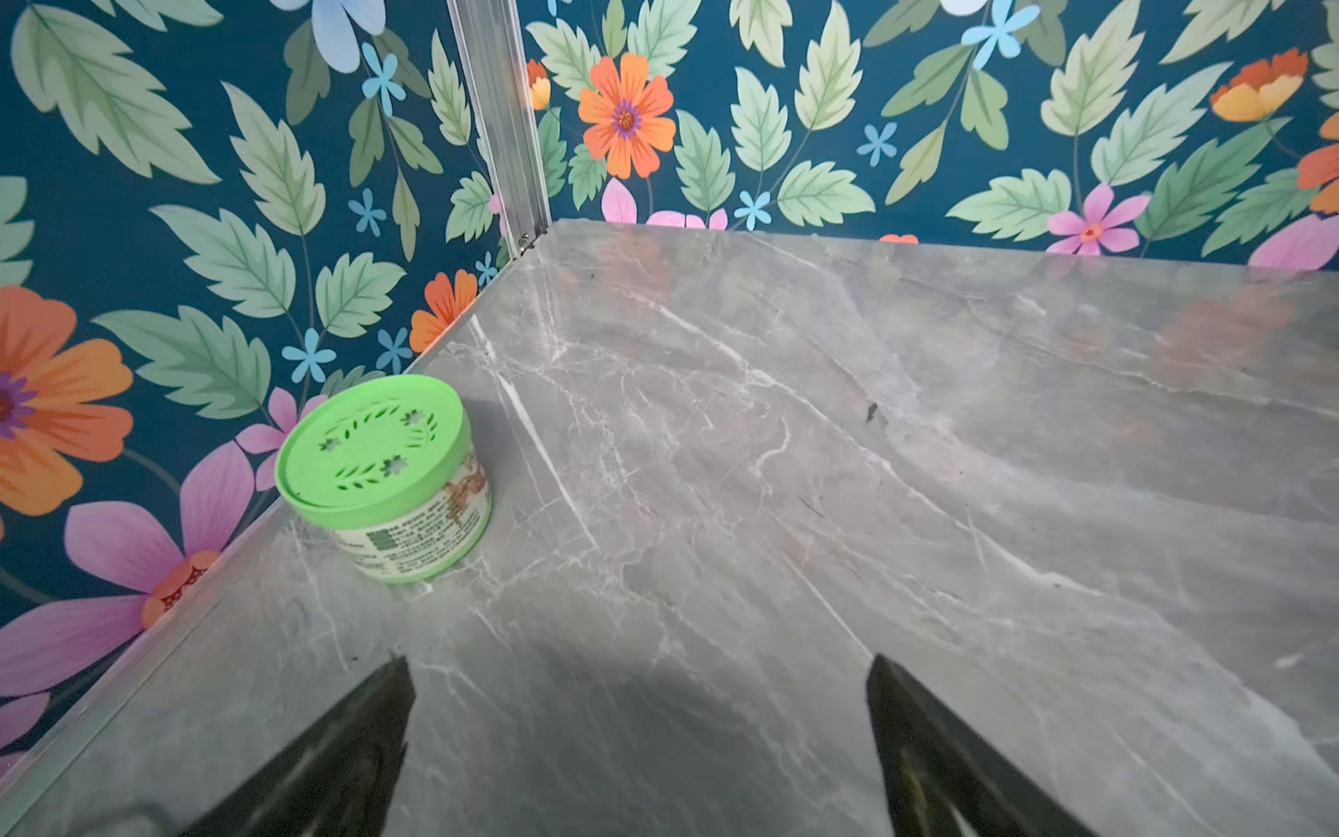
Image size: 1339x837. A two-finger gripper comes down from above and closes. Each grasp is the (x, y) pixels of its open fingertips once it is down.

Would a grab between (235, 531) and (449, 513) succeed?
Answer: No

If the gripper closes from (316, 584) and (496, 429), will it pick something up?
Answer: Yes

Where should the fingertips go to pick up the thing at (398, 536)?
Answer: [[291, 550], [494, 429]]

